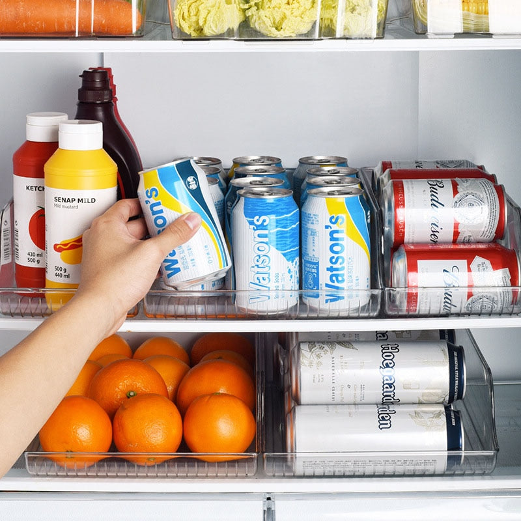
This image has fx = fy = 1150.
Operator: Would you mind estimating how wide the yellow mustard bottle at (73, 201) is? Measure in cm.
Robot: Edge to edge, the yellow mustard bottle at (73, 201) spans 6.1 cm.
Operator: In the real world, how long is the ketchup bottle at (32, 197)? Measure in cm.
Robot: Measured end to end, the ketchup bottle at (32, 197) is approximately 16.6 cm.
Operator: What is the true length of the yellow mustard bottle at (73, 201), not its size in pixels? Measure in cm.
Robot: At full length, the yellow mustard bottle at (73, 201) measures close to 17.4 cm.
